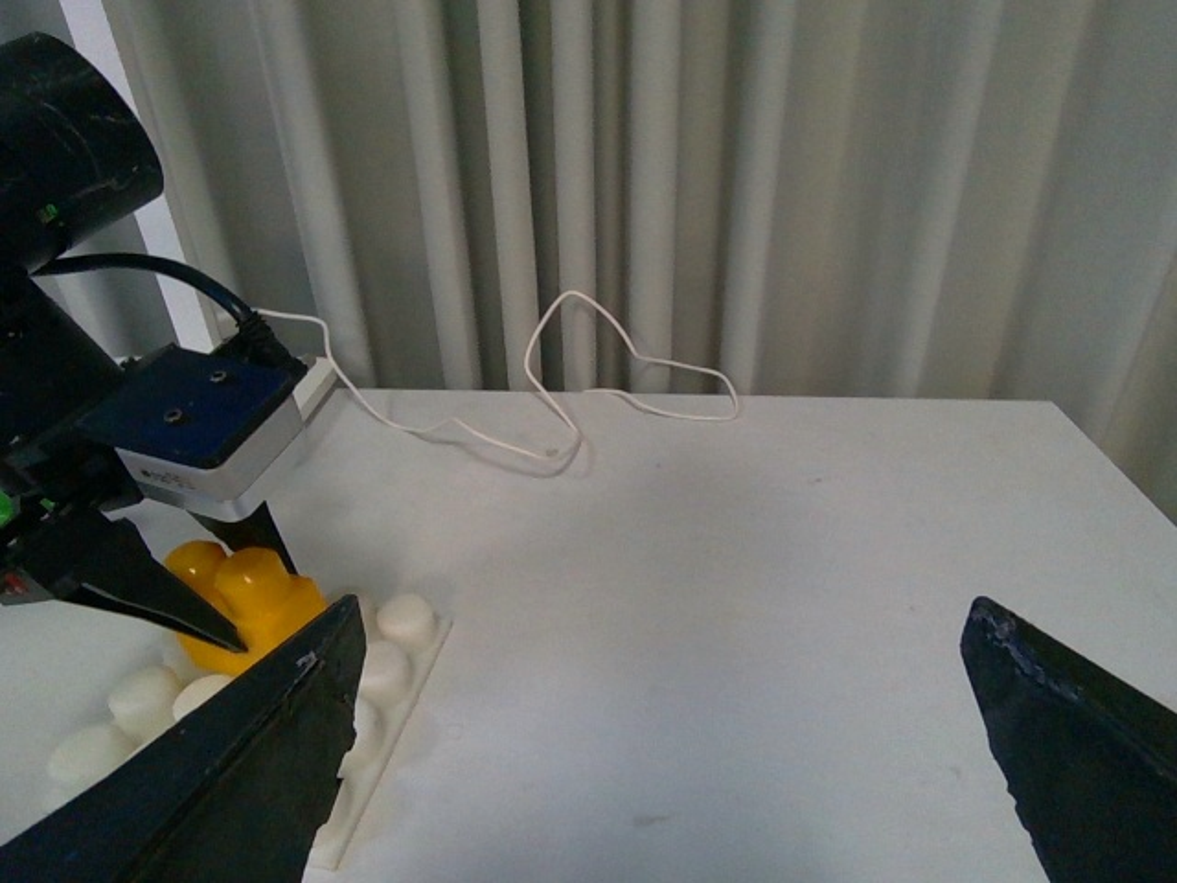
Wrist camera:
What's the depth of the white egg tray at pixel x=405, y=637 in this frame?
roughly 34 cm
